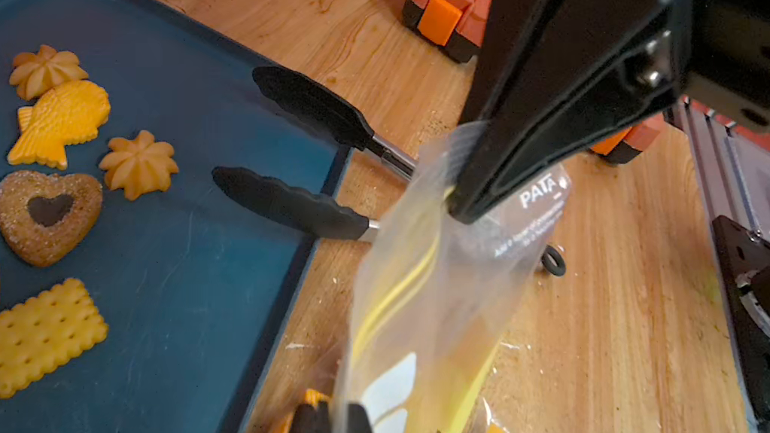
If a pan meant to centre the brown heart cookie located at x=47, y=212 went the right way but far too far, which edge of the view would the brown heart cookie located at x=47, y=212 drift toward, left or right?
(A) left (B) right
B
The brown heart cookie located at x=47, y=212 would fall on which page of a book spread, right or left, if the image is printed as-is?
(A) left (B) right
A
